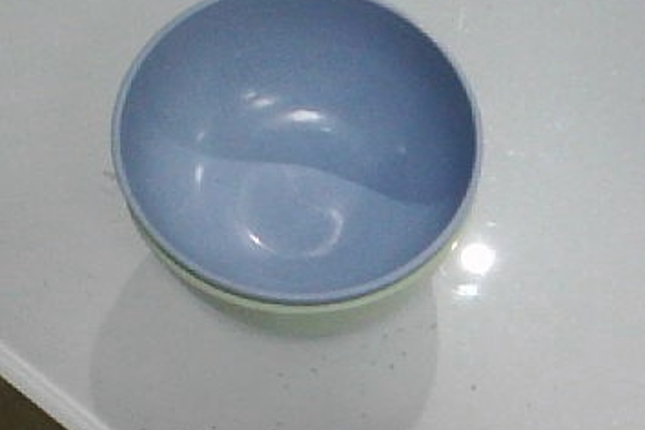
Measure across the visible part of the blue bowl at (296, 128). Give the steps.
Real span ≈ 13.3 cm
Edges: (113, 144), (476, 144)
Span in pixels = 476 − 113 = 363 px
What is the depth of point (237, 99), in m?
0.375
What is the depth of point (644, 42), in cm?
46.7
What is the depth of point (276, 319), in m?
0.332
